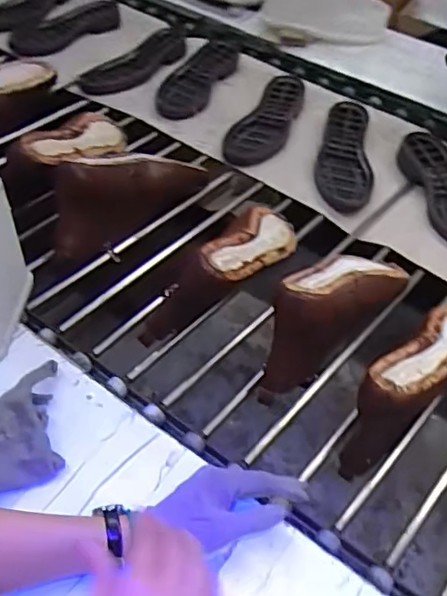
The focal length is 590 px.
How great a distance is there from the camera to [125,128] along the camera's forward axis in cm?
105.4

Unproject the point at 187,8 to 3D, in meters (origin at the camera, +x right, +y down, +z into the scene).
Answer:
(-0.079, -0.623, 1.335)

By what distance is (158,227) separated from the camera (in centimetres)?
87.6

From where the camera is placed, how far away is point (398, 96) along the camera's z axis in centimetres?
115.1

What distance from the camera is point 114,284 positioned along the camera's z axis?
0.813 metres

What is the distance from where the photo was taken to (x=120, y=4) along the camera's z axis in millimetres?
1368

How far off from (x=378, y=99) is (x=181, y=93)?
1.217 feet

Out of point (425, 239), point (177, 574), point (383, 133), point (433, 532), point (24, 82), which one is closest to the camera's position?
point (177, 574)

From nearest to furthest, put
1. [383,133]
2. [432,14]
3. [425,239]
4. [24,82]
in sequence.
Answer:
[425,239], [24,82], [383,133], [432,14]

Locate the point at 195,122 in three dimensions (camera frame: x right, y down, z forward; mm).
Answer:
(-51, -312, 1089)

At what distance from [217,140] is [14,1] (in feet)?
2.358

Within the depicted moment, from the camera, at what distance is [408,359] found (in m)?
0.649

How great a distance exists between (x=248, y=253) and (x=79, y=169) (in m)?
0.258

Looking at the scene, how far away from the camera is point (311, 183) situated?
3.250ft

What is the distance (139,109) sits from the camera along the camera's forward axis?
1096mm

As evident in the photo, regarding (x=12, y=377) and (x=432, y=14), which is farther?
(x=432, y=14)

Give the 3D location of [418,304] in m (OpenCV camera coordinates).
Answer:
(0.281, 0.010, 0.861)

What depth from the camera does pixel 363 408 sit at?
0.645 meters

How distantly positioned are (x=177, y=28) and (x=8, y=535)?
1.161m

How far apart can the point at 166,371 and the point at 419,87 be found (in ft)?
2.440

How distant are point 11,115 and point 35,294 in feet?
1.252

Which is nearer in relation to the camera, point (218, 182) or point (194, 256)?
point (194, 256)

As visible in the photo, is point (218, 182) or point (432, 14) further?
point (432, 14)
